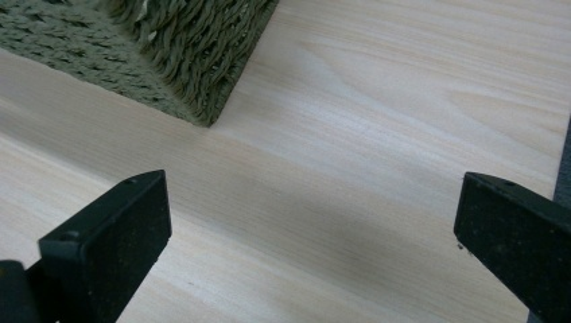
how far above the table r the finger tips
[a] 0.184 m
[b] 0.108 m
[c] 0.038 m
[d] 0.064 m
c
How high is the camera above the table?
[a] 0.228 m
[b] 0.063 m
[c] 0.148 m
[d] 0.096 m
c
